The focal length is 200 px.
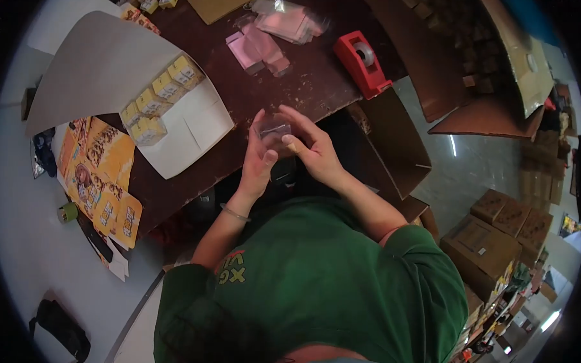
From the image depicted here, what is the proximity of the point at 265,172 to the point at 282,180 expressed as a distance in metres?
0.090

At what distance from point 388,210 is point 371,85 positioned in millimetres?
262

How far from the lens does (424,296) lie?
15.7 cm

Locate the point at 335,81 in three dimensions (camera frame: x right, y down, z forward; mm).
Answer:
(101, -226, 398)

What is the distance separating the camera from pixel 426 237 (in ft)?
0.863

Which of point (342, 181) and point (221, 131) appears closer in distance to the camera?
point (342, 181)

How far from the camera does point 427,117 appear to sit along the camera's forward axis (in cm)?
40.2

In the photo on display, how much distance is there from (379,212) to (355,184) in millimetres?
80

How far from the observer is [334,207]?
0.437m

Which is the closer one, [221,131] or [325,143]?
[325,143]

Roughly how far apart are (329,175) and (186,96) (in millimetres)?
364

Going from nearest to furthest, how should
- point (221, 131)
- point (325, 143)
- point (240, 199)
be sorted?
point (325, 143) → point (240, 199) → point (221, 131)

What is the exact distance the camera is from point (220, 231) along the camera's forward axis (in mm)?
348

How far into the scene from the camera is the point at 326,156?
304 mm

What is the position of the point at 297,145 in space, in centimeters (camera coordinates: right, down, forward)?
(1.1, -5.4, 29.7)

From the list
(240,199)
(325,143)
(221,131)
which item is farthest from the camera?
(221,131)

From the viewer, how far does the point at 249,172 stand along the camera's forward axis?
328 millimetres

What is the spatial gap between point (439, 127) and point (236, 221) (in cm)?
57.0

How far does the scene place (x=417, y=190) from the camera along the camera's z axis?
1.212 m

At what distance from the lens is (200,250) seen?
1.172 feet

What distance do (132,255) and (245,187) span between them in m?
0.829

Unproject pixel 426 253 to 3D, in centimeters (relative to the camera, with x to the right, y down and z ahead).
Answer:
(19.7, 10.5, 22.3)
